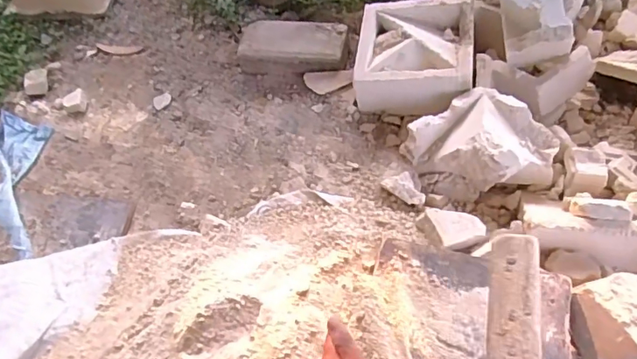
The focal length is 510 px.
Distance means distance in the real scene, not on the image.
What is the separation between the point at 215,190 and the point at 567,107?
644 mm

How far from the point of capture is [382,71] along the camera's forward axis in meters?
0.893

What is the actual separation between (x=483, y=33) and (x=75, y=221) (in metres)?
0.809

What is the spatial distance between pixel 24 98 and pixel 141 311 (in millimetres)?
635

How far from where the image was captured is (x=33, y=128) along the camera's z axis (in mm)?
1022

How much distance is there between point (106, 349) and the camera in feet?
2.242

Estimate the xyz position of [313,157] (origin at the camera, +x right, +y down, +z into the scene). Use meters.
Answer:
(-0.008, -0.039, 0.898)

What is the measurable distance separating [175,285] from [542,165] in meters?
0.570

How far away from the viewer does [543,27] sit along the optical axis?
2.646 ft

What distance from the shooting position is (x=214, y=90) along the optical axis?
104.5cm

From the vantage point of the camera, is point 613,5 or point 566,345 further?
point 613,5

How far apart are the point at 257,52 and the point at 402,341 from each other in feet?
2.102

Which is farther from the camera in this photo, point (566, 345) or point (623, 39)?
point (623, 39)

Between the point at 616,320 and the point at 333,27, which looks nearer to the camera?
the point at 616,320

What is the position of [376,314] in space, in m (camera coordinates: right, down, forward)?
(0.073, 0.169, 0.642)

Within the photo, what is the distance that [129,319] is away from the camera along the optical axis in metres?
0.709

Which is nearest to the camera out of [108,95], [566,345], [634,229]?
[566,345]

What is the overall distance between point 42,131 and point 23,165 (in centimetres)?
9.1

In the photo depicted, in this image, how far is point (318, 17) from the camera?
115.1cm

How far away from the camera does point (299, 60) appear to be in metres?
1.015

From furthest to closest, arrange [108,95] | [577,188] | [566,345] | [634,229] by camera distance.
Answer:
1. [108,95]
2. [577,188]
3. [634,229]
4. [566,345]

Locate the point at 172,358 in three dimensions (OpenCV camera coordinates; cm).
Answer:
(-17.8, 21.9, 62.6)

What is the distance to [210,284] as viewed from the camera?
2.210 ft
